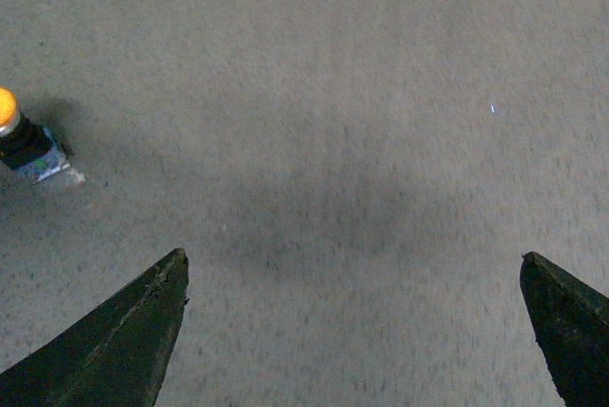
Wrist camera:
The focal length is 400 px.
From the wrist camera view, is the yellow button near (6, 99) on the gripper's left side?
yes
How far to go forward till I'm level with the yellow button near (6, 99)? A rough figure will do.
18 centimetres
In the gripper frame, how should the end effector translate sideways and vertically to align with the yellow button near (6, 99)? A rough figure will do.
22 centimetres left, 2 centimetres down
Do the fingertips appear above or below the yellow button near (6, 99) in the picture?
below
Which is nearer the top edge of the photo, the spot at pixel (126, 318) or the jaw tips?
the jaw tips
